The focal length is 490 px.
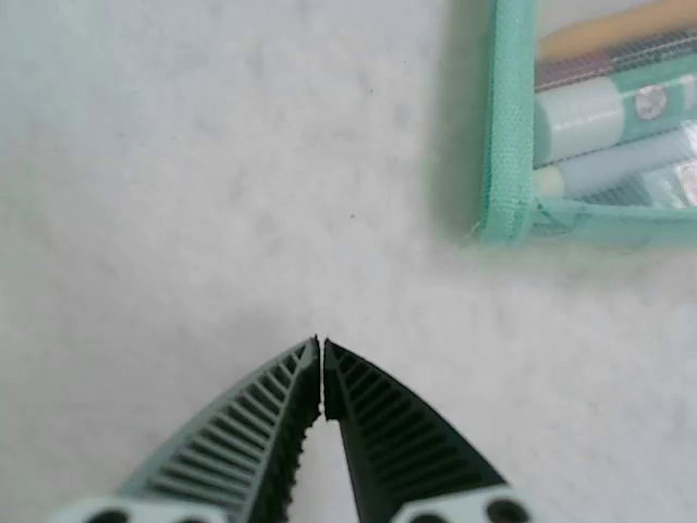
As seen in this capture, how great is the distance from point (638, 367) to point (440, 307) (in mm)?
64

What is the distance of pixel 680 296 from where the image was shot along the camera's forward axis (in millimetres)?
159

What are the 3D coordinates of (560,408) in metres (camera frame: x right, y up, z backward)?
(0.064, -0.044, -0.151)

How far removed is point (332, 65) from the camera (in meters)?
0.18

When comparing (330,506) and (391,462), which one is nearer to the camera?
(391,462)

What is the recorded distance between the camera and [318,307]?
160 mm

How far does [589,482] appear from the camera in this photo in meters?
0.15

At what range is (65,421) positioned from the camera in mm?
153

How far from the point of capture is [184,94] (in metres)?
0.18

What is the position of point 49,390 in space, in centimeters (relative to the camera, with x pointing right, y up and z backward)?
(-9.4, -4.0, -15.5)

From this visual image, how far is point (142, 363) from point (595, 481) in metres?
0.14

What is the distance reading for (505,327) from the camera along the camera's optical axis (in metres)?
0.16

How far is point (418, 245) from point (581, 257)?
0.05 meters

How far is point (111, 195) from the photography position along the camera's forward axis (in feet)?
0.56

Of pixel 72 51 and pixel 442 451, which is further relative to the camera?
pixel 72 51

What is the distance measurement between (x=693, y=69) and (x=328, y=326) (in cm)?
14.7

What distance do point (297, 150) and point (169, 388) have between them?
8.9cm

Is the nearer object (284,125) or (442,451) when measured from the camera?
(442,451)

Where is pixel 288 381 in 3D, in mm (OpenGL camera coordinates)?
(-14, -27, -113)

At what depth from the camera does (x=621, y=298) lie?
0.523 feet

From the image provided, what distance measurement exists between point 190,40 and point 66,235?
0.272 feet
